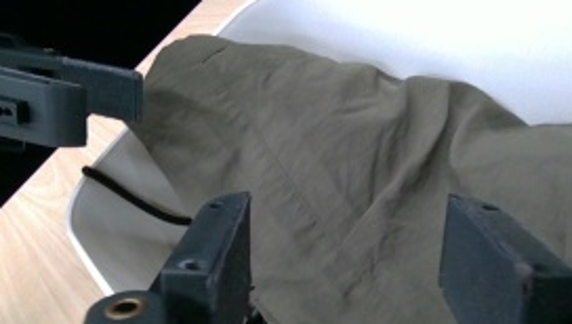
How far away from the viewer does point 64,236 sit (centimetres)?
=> About 41.8 centimetres.
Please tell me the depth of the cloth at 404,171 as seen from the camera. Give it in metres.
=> About 0.221 metres.
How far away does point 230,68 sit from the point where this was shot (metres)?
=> About 0.251 metres.
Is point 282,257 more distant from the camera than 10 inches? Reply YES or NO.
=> NO.
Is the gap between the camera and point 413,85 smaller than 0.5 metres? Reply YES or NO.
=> YES.
